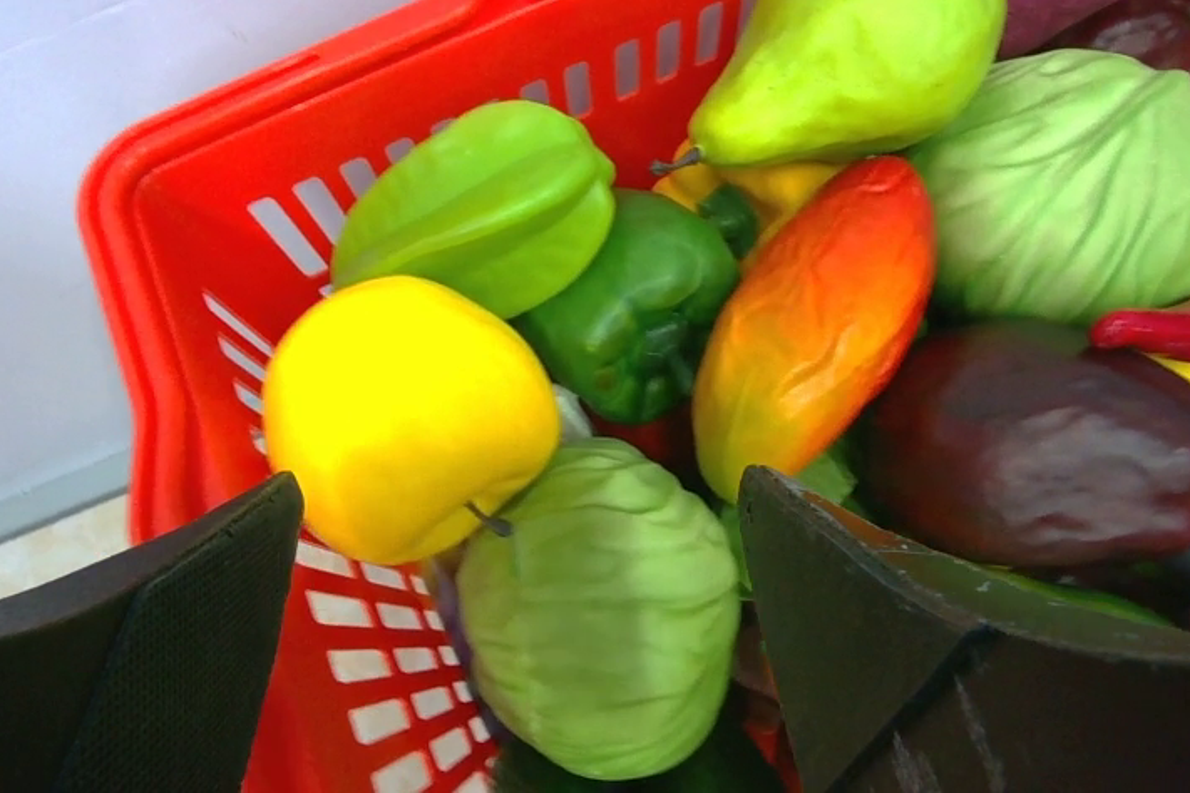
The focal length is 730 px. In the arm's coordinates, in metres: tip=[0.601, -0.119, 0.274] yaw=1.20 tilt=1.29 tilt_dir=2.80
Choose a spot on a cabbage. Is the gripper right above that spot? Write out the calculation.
Cabbage: at (598, 609)
Going straight down, the gripper lands at: (542, 538)
Offset right in the image: about 0.014 m
Offset up in the image: about -0.018 m
Image right, in the arm's axes = (cos(yaw), sin(yaw)) = (cos(1.20), sin(1.20)) = (0.362, 0.932)
Image up, in the arm's axes = (-sin(yaw), cos(yaw)) = (-0.932, 0.362)
Move = offset right * image right + offset up * image up = 0.014 * (0.362, 0.932) + (-0.018) * (-0.932, 0.362) = (0.022, 0.007) m
New position = tip + move = (0.601, -0.119) + (0.022, 0.007) = (0.623, -0.112) m
Distance to move = sqrt(0.022^2 + 0.007^2) = 0.023 m
Lined up (within 0.02 m)? 0.023 >= 0.02, so no
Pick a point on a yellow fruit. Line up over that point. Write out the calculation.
Yellow fruit: at (405, 417)
Going straight down, the gripper lands at: (542, 538)
Offset right in the image: about -0.030 m
Offset up in the image: about 0.022 m
Image right, in the arm's axes = (cos(yaw), sin(yaw)) = (cos(1.20), sin(1.20)) = (0.362, 0.932)
Image up, in the arm's axes = (-sin(yaw), cos(yaw)) = (-0.932, 0.362)
Move = offset right * image right + offset up * image up = -0.030 * (0.362, 0.932) + 0.022 * (-0.932, 0.362) = (-0.031, -0.020) m
New position = tip + move = (0.601, -0.119) + (-0.031, -0.020) = (0.570, -0.139) m
Distance to move = sqrt((-0.031)^2 + (-0.020)^2) = 0.037 m
Lined up before moving (within 0.02 m)? 0.037 >= 0.02, so no
